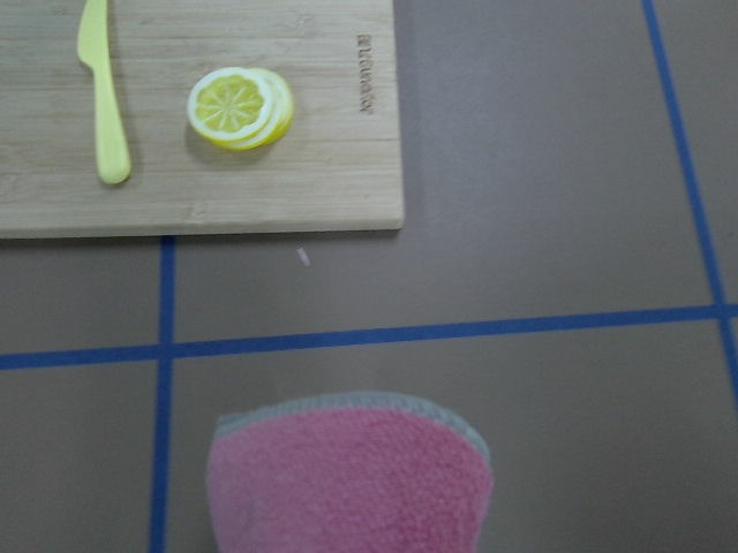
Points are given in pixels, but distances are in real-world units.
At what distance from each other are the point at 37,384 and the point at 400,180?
0.923 feet

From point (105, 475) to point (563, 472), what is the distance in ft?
0.97

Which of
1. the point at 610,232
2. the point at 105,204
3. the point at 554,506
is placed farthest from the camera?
the point at 610,232

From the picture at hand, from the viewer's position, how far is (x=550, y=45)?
43.9 centimetres

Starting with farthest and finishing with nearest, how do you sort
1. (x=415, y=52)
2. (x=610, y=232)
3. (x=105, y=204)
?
(x=415, y=52) > (x=610, y=232) > (x=105, y=204)

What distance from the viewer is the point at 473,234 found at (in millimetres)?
392

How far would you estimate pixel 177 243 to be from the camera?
0.38 metres

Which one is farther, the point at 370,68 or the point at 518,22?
the point at 518,22

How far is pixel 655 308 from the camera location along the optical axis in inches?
15.08

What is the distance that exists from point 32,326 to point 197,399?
12.4 centimetres

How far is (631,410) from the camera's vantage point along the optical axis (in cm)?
36.3

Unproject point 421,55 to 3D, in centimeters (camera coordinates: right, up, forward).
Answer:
(4.1, 17.7, 43.1)

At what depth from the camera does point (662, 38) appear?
44.6 centimetres

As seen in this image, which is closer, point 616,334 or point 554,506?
point 554,506

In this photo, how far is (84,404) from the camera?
0.35m

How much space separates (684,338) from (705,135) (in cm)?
16.8

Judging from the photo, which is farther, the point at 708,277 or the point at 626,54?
the point at 626,54

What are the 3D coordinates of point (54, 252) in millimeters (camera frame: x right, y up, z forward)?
(-222, 15, 375)

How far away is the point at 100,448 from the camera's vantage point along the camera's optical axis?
0.34m

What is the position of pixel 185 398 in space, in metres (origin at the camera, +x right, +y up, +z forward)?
(-0.122, -0.082, 0.352)

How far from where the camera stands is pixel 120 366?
0.36 m

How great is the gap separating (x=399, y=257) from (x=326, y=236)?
0.06m

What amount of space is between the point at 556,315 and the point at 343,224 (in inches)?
6.48
